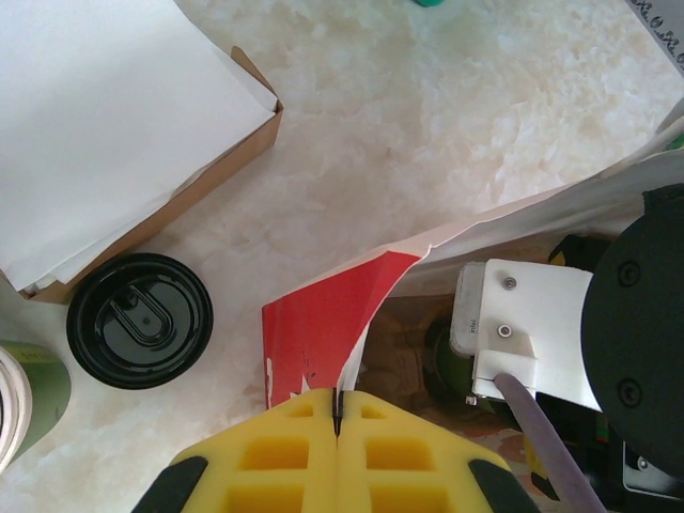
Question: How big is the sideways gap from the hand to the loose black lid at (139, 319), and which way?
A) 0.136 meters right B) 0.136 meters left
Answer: B

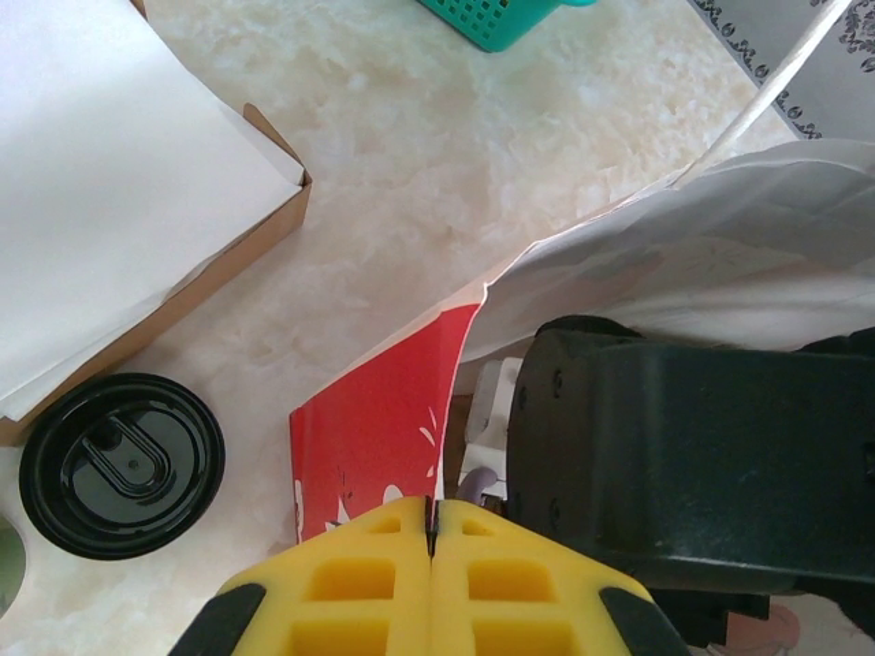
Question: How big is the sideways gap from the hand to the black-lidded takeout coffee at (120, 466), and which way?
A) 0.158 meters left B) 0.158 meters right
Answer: A

